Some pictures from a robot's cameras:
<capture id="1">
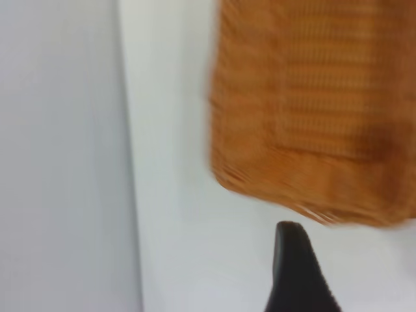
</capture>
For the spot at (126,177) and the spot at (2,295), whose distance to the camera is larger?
the spot at (126,177)
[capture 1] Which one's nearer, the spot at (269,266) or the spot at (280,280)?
the spot at (280,280)
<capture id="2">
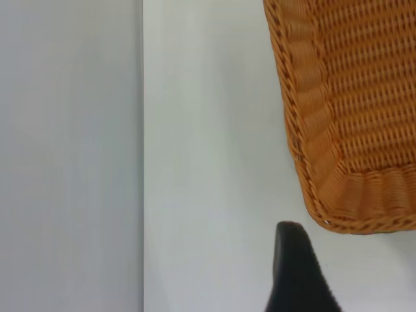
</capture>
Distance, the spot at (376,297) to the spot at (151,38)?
about 47.2 cm
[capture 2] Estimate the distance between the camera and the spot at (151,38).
about 60.4 cm
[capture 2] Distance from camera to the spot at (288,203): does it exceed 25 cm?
yes
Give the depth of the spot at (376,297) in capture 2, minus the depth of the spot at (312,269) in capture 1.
39.6 cm
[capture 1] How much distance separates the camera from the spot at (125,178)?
about 57.7 cm
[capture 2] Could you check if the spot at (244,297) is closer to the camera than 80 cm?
yes
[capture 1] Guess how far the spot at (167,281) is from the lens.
about 56.5 cm
